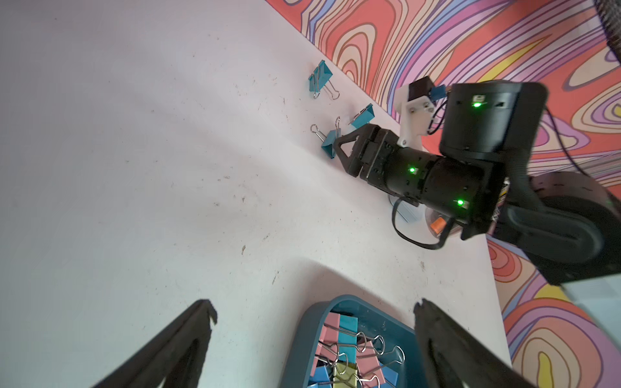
The left/right displacement of the teal clip seen at (x=322, y=136) relative to the tool tip is 23 mm right.
From the end effector fingertips to the blue clip seen at (x=365, y=113) it is 444 mm.
Counting only the direction the gripper points, the teal clip seen at (x=322, y=136) is ahead of the jaw tips by 368 mm.
